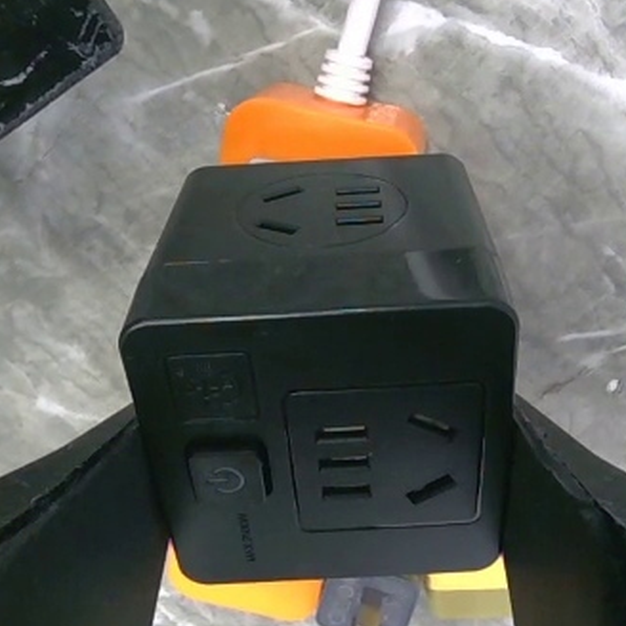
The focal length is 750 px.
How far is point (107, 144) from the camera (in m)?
0.218
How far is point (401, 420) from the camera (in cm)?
11.8
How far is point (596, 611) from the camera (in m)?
0.079
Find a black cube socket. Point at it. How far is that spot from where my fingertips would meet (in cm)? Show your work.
Where the fingertips would meet: pixel (334, 404), depth ~ 14.9 cm
Black cube socket: pixel (319, 334), depth ~ 10.9 cm
Ahead = object depth - fingertip depth = 10.9 - 14.9 = -4.0 cm
Right of the fingertips ~ -0.1 cm
Down from the fingertips ~ -1.5 cm
Distance = sqrt(ahead**2 + right**2 + down**2) = sqrt((-4.0)**2 + (-0.1)**2 + (-1.5)**2) = 4.3 cm
